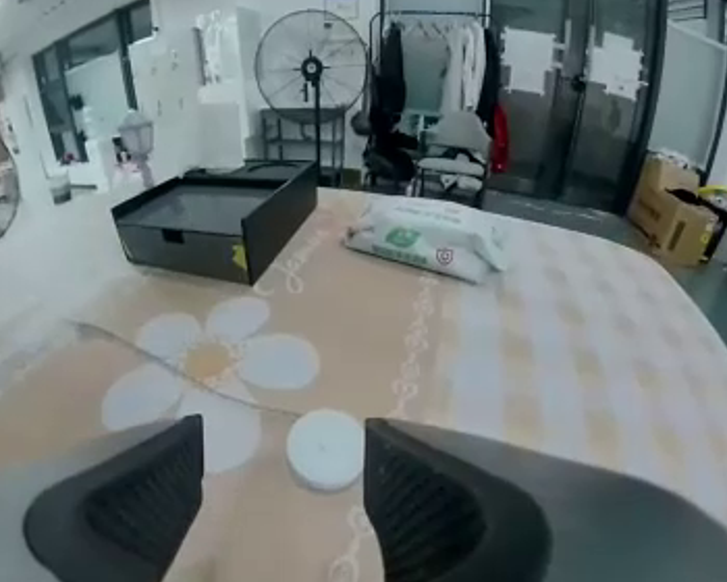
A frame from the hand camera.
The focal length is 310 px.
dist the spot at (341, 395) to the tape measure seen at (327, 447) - 5 centimetres
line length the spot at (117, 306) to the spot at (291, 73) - 290 centimetres
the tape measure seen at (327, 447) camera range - 19 centimetres
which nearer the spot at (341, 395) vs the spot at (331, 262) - the spot at (341, 395)
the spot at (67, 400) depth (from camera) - 18 centimetres
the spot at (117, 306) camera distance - 28 centimetres
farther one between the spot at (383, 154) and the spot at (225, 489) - the spot at (383, 154)
